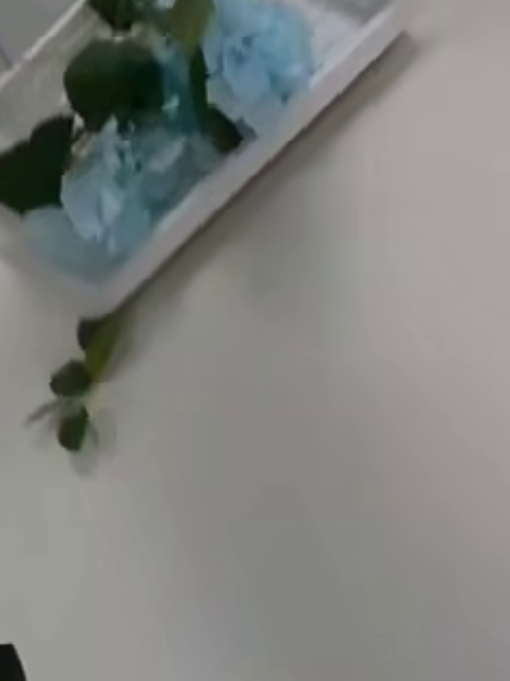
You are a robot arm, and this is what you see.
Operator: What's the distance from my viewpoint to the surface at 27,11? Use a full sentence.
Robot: The surface at 27,11 lies at roughly 86.5 inches from the camera.
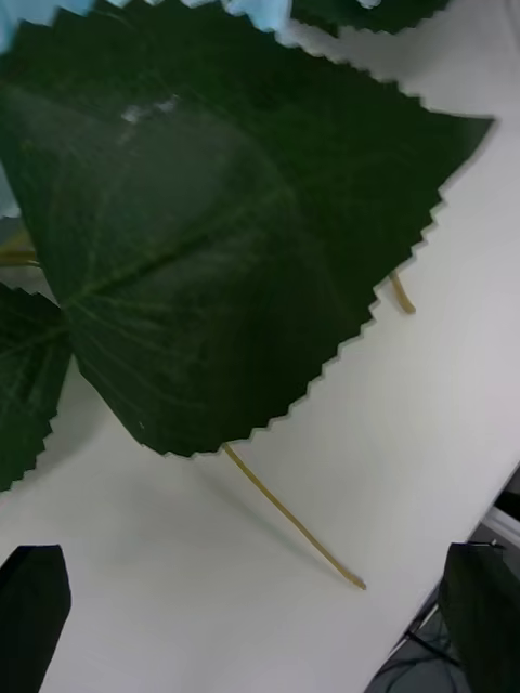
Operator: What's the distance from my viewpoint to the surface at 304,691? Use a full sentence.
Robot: The surface at 304,691 lies at roughly 9.2 inches from the camera.
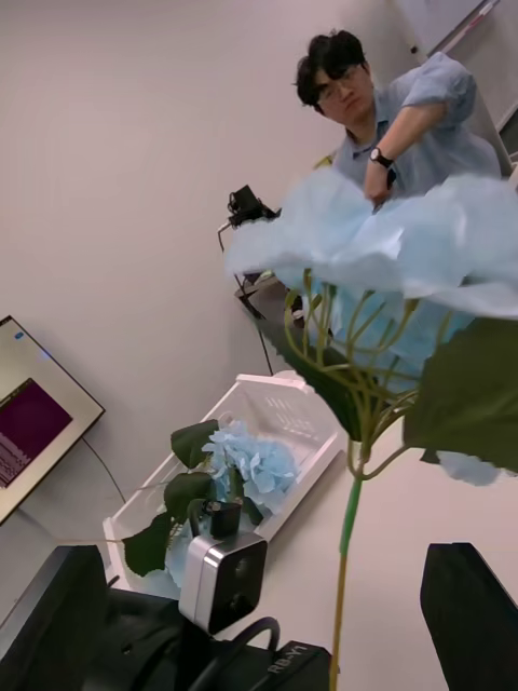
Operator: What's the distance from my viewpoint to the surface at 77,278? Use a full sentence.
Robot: The surface at 77,278 lies at roughly 81.6 inches from the camera.
